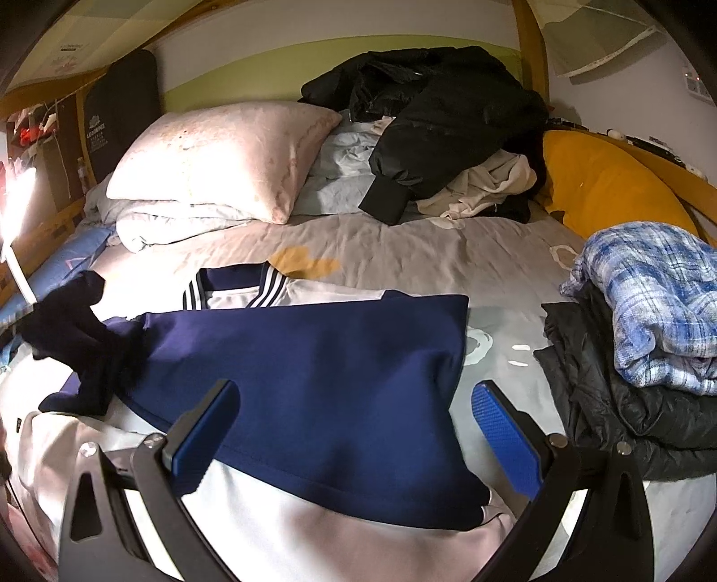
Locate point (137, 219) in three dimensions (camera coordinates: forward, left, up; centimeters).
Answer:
(59.4, 64.7, 24.4)

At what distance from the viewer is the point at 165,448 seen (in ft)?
0.200

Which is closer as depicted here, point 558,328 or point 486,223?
point 558,328

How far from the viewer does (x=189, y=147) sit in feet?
1.703

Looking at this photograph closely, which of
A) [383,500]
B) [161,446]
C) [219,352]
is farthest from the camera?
[219,352]

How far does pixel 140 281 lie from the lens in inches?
19.23

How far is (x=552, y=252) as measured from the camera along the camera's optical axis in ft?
1.341

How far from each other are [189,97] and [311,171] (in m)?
0.700

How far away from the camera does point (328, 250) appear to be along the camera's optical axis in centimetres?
47.6

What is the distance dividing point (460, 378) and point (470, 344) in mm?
45

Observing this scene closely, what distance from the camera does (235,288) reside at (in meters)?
0.398

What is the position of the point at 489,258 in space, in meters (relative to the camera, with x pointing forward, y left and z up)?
(0.400, -0.213, 0.069)

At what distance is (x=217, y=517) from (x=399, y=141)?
62.3cm

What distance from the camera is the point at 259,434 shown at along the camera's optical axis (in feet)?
0.663

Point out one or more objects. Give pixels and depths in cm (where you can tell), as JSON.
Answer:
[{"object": "blue plaid shirt", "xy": [659, 305]}, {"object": "folded dark jacket", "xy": [605, 403]}, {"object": "yellow cushion", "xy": [605, 184]}, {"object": "pink pillow", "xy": [224, 152], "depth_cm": 52.1}]

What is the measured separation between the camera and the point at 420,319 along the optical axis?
0.280 m

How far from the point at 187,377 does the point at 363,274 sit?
0.905 feet

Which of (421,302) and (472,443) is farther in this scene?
(421,302)
